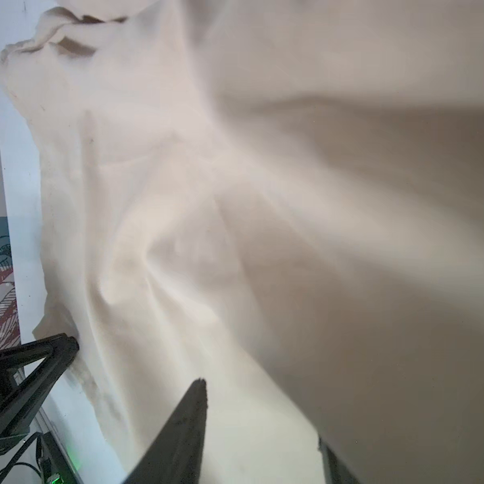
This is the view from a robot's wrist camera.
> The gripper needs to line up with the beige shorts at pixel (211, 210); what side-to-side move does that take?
Around 19 mm left.
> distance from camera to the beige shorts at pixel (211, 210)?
It's roughly 111 mm from the lens.
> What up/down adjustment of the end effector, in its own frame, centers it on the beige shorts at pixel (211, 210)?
Approximately 47 mm up.
